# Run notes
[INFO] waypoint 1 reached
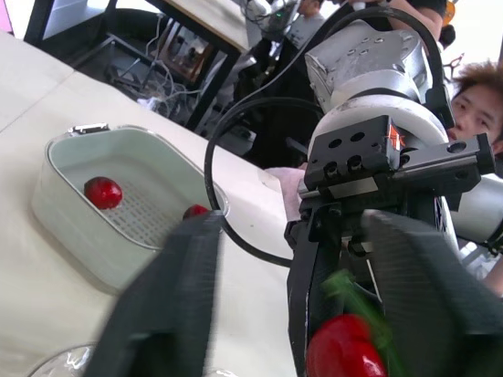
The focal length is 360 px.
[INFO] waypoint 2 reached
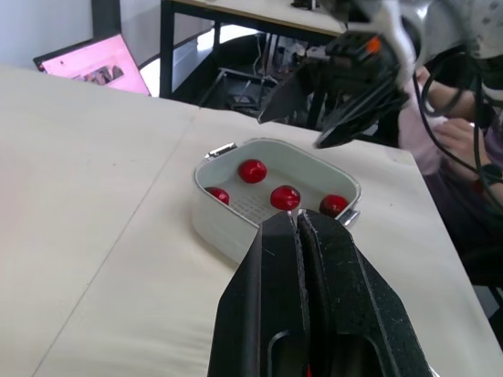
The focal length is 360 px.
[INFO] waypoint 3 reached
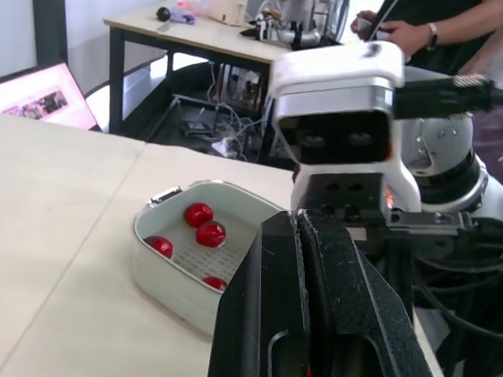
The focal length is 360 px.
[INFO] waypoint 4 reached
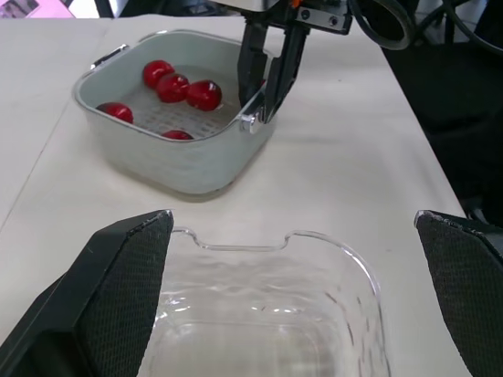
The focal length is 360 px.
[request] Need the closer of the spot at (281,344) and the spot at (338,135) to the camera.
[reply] The spot at (281,344) is the nearer one.
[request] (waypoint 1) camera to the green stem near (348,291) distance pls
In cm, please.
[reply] Estimated at 12.0 cm.
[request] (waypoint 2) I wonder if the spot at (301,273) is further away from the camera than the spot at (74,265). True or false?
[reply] false
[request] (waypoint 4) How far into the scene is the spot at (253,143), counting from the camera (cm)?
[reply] Roughly 30.9 cm.
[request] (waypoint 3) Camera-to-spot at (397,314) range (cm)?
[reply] Somewhere near 6.1 cm.
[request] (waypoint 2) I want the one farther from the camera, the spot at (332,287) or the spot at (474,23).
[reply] The spot at (474,23), I'd say.
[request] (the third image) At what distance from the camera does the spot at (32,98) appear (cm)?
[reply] Maybe 83.9 cm.
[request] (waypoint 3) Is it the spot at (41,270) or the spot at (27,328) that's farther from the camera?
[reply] The farther one is the spot at (41,270).
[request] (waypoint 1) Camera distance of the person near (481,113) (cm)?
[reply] Approximately 80.4 cm.
